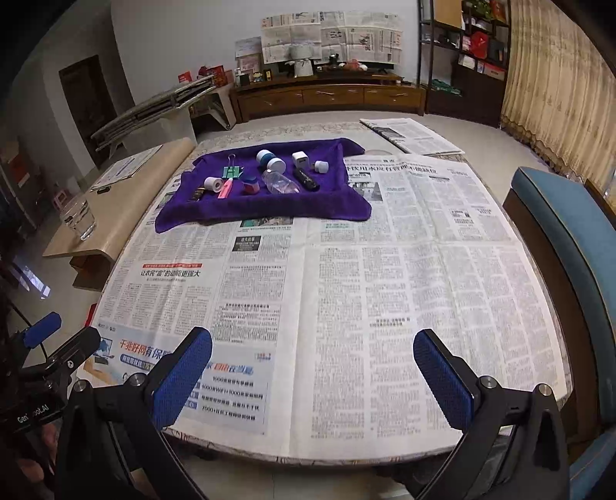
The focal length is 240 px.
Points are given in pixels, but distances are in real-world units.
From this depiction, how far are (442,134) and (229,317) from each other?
204.6cm

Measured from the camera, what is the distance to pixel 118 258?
36.7 cm

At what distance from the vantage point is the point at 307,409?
203mm

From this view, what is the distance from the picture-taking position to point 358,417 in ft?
0.64

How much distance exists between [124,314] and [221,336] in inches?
7.57

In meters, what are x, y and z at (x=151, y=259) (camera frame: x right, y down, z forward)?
(-0.285, -0.005, 0.351)

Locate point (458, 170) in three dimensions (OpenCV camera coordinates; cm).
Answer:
(33.3, -20.9, 43.8)

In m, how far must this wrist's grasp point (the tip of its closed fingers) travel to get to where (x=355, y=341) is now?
0.13

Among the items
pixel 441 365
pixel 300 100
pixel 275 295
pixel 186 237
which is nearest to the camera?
pixel 441 365

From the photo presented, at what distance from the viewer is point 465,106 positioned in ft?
5.56

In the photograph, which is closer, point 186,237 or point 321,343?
point 321,343

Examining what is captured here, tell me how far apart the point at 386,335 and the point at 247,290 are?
0.18 meters

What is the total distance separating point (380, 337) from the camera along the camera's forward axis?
244mm

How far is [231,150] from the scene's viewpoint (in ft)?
1.63

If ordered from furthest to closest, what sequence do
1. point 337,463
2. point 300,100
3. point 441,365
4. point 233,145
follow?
point 300,100
point 233,145
point 337,463
point 441,365

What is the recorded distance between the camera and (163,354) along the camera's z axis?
0.25 meters

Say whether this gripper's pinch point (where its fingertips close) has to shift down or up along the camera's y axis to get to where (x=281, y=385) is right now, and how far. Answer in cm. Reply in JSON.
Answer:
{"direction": "down", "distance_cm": 9.0}

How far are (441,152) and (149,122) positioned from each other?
1.66m

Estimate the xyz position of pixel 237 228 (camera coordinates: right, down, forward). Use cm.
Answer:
(-12.2, -5.5, 37.1)

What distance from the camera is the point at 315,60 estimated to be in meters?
1.59

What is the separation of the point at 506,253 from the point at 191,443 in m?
0.51

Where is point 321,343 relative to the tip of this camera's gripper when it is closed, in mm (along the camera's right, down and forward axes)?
(8, 51, 117)

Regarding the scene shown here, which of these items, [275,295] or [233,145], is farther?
[233,145]

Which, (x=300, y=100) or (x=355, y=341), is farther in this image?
(x=300, y=100)

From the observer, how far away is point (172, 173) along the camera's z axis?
1.811ft

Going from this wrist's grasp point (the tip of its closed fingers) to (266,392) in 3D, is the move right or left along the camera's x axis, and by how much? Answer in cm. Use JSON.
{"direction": "left", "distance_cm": 4.8}

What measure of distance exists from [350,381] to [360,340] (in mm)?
47
